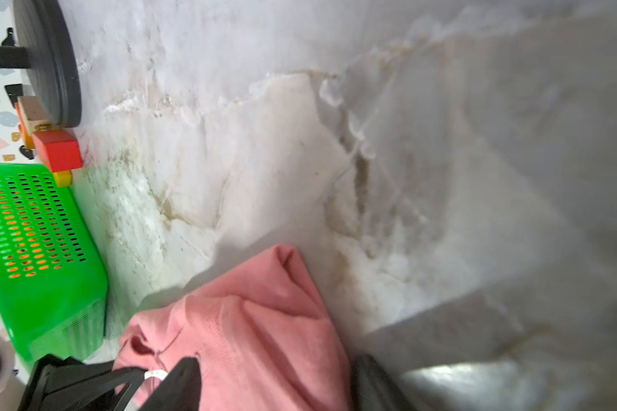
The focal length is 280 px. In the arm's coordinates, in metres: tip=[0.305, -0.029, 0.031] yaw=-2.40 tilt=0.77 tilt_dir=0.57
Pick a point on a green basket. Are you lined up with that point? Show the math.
Green basket: at (38, 253)
Spot straight below the gripper: (280, 370)
Error right in the image ≈ -0.338 m
Error up in the image ≈ -0.069 m (measured in the arm's xy plane; from this camera angle, the point appears above the landing spot)
Image right, in the arm's axes = (cos(yaw), sin(yaw)) = (cos(-2.40), sin(-2.40)) = (-0.737, -0.675)
Image up, in the arm's axes = (-sin(yaw), cos(yaw)) = (0.675, -0.737)
Move = error right * image right + error up * image up = -0.338 * (-0.737, -0.675) + (-0.069) * (0.675, -0.737) = (0.203, 0.279) m
Goal = tip + move = (0.305, -0.029) + (0.203, 0.279) = (0.508, 0.250) m
Length of the move = sqrt(0.203^2 + 0.279^2) = 0.345 m
Lined up (within 0.02 m)? 0.345 >= 0.02, so no
